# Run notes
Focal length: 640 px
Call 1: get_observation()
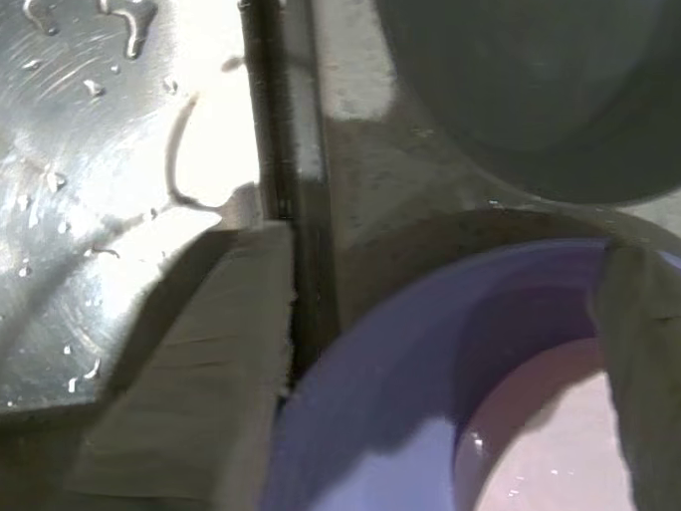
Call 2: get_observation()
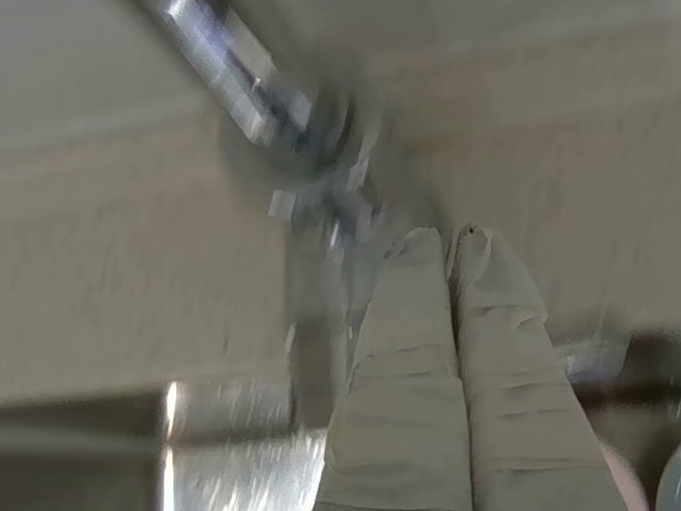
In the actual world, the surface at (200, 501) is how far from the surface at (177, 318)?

about 9.9 in

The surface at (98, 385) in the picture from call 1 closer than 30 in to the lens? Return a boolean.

true

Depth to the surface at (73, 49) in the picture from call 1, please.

about 15.5 in

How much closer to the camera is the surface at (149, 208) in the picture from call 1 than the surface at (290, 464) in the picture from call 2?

2.7 in

